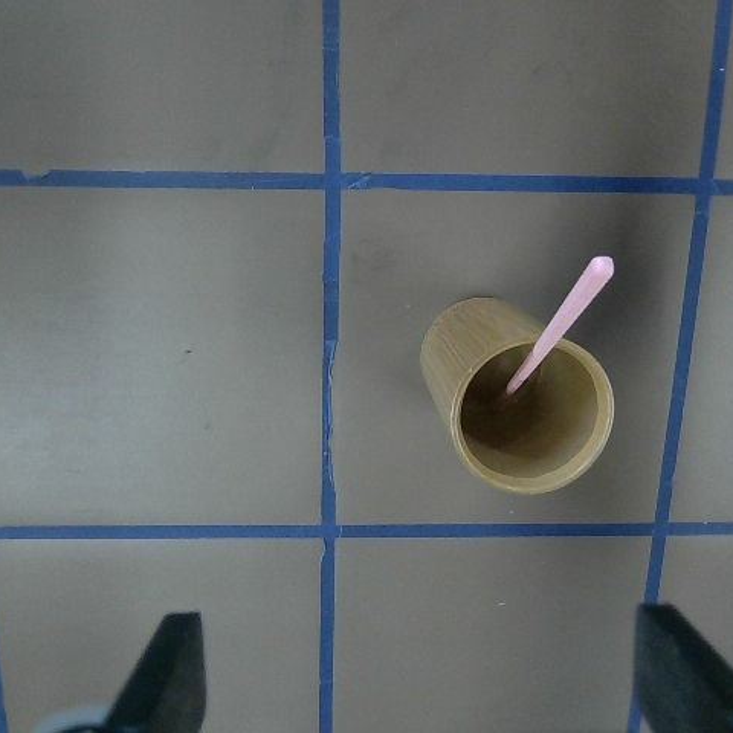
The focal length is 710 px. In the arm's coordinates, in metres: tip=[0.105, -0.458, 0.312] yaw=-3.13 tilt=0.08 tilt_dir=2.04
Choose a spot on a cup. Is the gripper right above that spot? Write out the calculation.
Cup: pixel (533, 446)
Where the gripper would land: (364, 367)
Offset right in the picture: about 0.090 m
Offset up in the picture: about -0.030 m
Picture right, in the arm's axes = (cos(yaw), sin(yaw)) = (cos(-3.13), sin(-3.13)) = (-1.000, -0.012)
Picture up, in the arm's axes = (-sin(yaw), cos(yaw)) = (0.012, -1.000)
Move = offset right * picture right + offset up * picture up = 0.090 * (-1.000, -0.012) + (-0.030) * (0.012, -1.000) = (-0.090, 0.029) m
Target = tip + move = (0.105, -0.458) + (-0.090, 0.029) = (0.015, -0.429) m
Length of the move = sqrt((-0.090)^2 + 0.029^2) = 0.095 m
Lined up (within 0.02 m)? 0.095 >= 0.02, so no
